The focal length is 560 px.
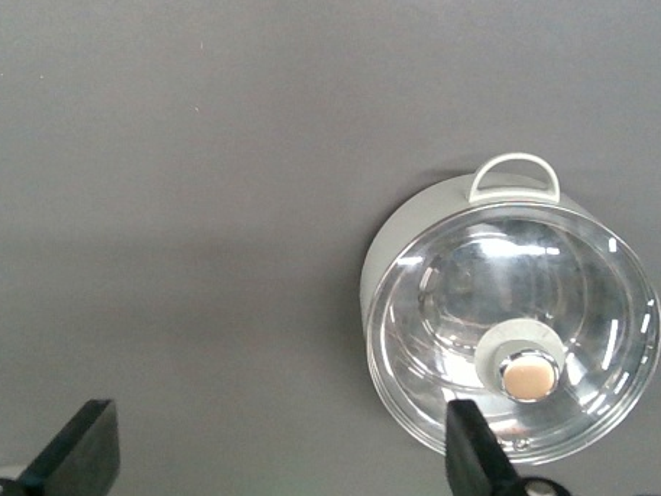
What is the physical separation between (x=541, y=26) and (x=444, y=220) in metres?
0.23

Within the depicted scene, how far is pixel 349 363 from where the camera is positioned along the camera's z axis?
0.63 metres

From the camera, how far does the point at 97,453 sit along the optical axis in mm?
140

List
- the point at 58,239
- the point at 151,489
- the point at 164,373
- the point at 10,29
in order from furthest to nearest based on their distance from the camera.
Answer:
the point at 151,489 > the point at 164,373 > the point at 58,239 > the point at 10,29

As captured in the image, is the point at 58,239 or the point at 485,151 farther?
the point at 58,239

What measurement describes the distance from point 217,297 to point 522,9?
422 millimetres

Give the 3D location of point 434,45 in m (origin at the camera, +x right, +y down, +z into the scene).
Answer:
(0.099, -0.194, 0.530)

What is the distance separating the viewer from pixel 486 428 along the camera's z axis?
0.13m

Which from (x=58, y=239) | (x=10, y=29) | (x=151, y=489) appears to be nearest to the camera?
(x=10, y=29)

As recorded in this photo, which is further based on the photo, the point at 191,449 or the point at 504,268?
the point at 191,449

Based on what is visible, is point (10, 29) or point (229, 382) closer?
point (10, 29)

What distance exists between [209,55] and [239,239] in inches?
7.47

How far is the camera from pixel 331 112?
552 mm

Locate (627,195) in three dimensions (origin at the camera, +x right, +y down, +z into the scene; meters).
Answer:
(0.295, -0.052, 0.565)

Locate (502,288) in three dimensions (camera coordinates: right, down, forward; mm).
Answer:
(170, 39, 563)

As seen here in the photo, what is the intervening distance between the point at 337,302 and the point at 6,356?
1.297 ft

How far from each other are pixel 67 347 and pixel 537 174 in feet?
1.76

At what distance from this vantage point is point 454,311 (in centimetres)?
57.7

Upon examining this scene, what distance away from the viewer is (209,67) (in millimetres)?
544

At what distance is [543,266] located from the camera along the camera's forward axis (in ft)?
1.77

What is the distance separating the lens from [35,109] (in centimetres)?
56.2

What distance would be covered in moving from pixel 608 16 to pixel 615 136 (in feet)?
0.37

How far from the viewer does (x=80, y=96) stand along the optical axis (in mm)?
556
